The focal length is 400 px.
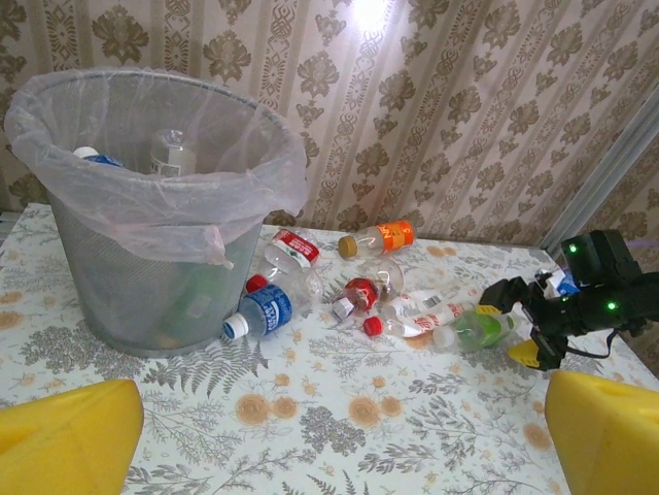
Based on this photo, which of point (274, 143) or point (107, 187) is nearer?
point (107, 187)

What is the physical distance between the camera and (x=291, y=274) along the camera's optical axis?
2.128ft

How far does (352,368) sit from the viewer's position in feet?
1.91

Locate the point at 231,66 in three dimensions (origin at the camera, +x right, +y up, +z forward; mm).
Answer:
(-154, 274, 601)

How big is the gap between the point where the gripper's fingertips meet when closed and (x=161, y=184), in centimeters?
28.8

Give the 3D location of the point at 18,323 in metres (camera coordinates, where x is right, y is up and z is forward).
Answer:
(-0.396, -0.094, 0.499)

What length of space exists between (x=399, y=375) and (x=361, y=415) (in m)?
0.09

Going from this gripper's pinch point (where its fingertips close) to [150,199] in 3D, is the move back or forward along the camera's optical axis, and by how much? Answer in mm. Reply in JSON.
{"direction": "forward", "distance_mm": 235}

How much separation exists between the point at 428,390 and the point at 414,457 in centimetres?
10.8

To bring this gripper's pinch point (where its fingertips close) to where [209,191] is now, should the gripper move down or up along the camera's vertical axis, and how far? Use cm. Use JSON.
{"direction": "up", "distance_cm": 8.3}

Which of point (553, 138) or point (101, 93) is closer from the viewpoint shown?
point (101, 93)

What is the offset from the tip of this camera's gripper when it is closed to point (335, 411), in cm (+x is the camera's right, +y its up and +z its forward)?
(0.1, -17.9, 42.8)

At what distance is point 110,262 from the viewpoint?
15.58 inches

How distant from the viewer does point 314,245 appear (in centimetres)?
72.0

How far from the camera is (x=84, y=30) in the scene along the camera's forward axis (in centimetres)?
53.0

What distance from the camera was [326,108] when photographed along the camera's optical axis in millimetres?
678

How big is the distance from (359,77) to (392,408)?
1.680 ft

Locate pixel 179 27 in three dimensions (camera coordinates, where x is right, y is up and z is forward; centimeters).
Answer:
(-21.3, 30.7, 55.2)

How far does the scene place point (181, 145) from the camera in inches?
21.76

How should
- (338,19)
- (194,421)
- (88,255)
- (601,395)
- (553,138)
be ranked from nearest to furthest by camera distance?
(601,395) < (88,255) < (194,421) < (338,19) < (553,138)

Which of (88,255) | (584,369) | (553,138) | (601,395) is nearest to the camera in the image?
(601,395)

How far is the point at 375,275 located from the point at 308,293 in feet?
0.46

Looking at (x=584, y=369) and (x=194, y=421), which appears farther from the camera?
(x=584, y=369)

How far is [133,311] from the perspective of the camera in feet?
1.47

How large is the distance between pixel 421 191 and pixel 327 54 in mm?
347

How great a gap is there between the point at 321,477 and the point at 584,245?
17.06 inches

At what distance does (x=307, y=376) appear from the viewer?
55.0 cm
